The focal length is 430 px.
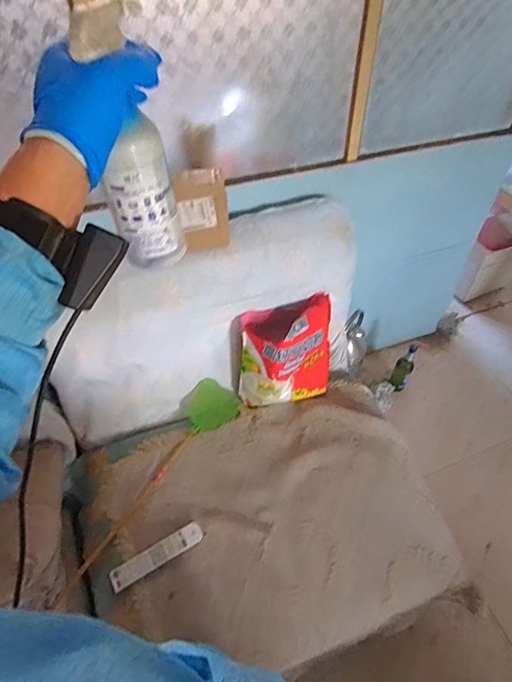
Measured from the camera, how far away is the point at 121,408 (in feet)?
3.947

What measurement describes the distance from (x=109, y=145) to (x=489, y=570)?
5.661ft

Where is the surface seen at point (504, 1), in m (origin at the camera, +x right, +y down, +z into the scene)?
(0.614, -0.839, 1.053)

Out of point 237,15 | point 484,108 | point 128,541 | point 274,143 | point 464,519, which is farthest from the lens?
point 464,519

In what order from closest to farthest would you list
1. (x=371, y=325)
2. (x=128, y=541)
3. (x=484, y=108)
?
(x=128, y=541) → (x=484, y=108) → (x=371, y=325)

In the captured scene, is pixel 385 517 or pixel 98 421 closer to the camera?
pixel 385 517

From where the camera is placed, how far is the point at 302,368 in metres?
1.229

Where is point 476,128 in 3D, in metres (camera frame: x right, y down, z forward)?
(0.675, -0.648, 1.297)

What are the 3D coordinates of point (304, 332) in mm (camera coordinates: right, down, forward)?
(127, -21, 1126)

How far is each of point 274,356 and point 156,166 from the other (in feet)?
2.418

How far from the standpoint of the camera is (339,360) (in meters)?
1.394

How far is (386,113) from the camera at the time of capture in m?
1.159

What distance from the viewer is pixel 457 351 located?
2.009m

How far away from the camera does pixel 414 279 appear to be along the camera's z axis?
1.726 m

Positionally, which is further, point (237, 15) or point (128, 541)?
point (128, 541)

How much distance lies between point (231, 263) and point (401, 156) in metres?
0.664

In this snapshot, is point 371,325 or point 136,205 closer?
point 136,205

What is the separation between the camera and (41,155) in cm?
33.9

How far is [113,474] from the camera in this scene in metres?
1.117

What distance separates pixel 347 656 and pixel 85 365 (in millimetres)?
1083

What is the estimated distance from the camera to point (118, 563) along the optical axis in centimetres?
99.3

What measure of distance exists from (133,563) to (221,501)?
230 mm

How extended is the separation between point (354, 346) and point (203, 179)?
82.5 centimetres
